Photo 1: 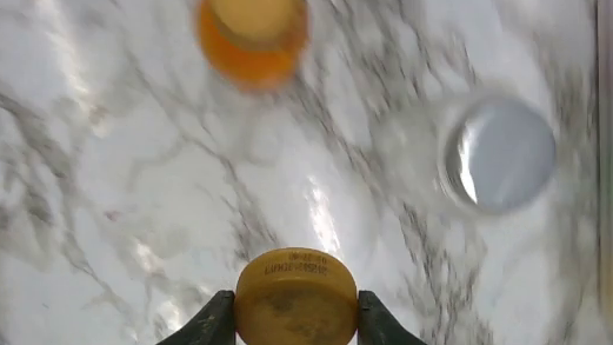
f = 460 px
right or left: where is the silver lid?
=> Right
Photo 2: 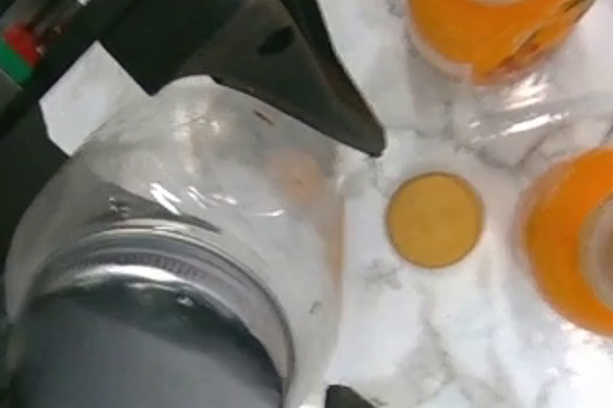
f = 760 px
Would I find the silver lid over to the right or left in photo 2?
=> Left
